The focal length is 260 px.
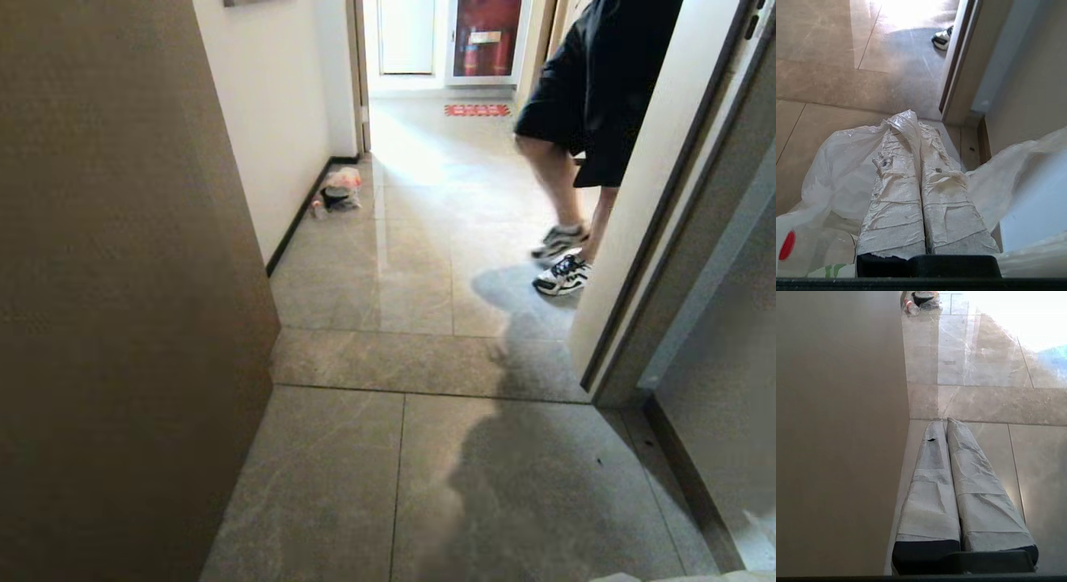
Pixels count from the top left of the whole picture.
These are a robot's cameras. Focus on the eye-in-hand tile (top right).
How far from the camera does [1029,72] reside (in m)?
0.695

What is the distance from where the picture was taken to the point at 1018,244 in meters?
0.633

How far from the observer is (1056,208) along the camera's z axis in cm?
51.6

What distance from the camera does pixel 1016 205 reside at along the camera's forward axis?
66.9 centimetres

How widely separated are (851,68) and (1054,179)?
943mm

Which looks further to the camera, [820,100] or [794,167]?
[820,100]

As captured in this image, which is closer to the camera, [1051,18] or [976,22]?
[1051,18]

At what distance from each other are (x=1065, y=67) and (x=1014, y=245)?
0.409 meters

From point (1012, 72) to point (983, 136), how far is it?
0.796ft

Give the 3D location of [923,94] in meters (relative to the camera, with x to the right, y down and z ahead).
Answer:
(0.003, -0.211, 1.113)

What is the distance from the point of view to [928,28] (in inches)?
57.20

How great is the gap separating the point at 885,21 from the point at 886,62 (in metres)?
0.390

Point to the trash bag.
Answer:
(840, 178)

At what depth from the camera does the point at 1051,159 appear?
55.7 centimetres

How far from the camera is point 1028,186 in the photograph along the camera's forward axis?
24.60 inches

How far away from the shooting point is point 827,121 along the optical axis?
3.119 ft

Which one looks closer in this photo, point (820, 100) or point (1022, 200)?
point (1022, 200)

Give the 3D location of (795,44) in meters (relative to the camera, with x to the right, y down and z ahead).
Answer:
(-0.613, -0.493, 1.214)
